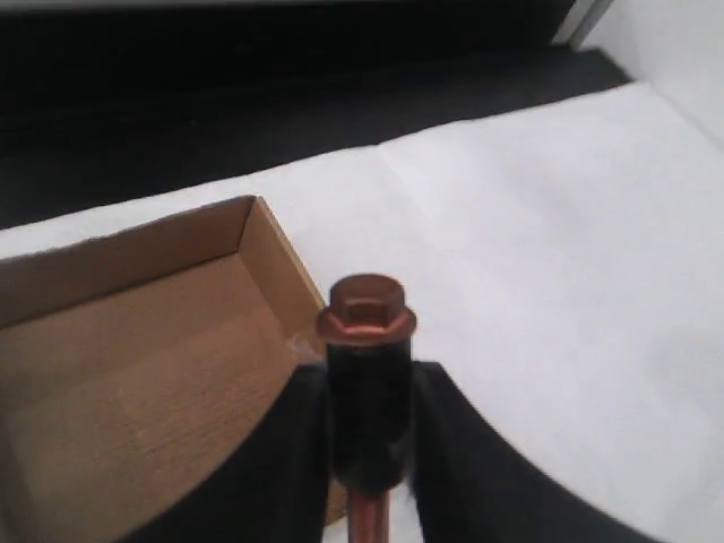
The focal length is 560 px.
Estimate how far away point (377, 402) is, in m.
0.103
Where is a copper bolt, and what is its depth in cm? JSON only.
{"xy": [368, 313], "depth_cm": 10.0}
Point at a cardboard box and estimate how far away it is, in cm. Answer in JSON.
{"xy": [152, 338], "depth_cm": 25.8}
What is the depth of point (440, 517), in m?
0.084
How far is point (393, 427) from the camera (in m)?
0.106
